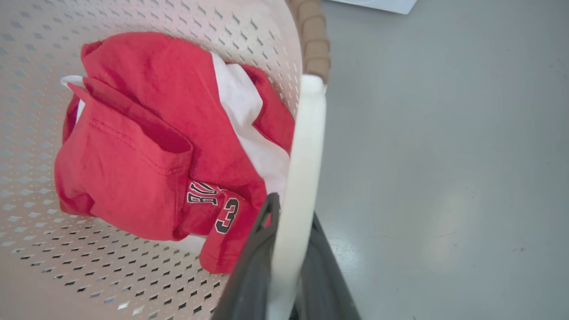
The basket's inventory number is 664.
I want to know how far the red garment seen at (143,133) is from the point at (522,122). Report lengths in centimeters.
32.4 cm
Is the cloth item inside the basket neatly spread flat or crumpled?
Crumpled.
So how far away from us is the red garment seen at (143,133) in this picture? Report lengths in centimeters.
14.3 cm
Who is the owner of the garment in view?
The photo cannot tell.
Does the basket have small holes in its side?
Yes, it does.
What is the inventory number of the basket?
The inventory number of the basket is 664.
